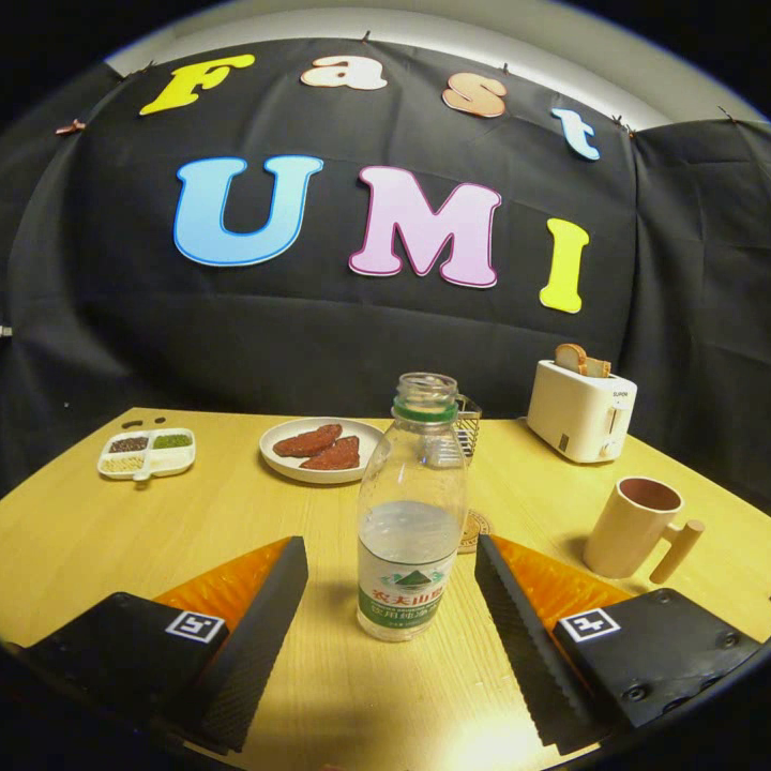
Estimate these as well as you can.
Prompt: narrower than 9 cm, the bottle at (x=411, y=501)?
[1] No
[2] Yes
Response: 2

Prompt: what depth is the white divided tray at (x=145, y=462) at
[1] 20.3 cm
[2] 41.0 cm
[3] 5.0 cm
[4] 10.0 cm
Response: 2

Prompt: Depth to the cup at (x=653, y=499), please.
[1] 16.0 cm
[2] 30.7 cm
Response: 2

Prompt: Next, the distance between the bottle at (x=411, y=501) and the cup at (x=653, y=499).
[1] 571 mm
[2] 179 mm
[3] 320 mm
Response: 3

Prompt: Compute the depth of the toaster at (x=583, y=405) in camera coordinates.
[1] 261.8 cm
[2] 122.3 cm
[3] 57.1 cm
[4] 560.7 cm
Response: 3

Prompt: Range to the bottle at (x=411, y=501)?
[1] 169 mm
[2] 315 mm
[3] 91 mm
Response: 1

